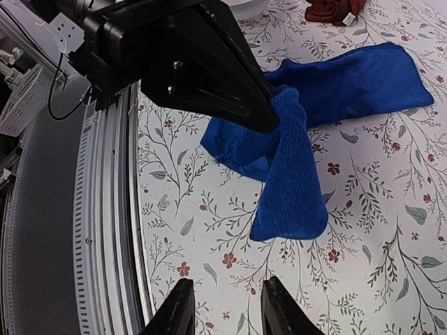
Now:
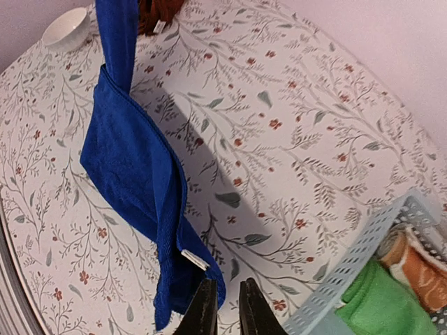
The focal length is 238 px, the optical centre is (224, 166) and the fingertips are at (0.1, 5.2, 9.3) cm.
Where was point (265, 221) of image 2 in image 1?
[442, 246]
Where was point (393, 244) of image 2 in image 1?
out of view
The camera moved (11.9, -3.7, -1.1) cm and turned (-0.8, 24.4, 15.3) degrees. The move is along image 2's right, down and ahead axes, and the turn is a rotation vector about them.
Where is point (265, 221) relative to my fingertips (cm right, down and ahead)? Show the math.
Same point in image 1: (442, 246)
Lens distortion: too large to triangulate
Depth by eye ≈ 28.8 cm
Right of the camera ≈ 5.0 cm
Down from the camera ≈ 6.9 cm
Offset = (right, down, depth) − fingertips = (5.0, 6.9, 28.8) − (0.1, 5.2, 9.3) = (4.9, 1.7, 19.5) cm
Between the fingers? no
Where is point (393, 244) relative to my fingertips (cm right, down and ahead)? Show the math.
Same point in image 1: out of view, so can't triangulate
Depth by eye ≈ 22.8 cm
Right of the camera ≈ 20.5 cm
Down from the camera ≈ 9.5 cm
Offset = (right, down, depth) − fingertips = (20.5, 9.5, 22.8) − (0.1, 5.2, 9.3) = (20.4, 4.3, 13.5) cm
Between the fingers? no
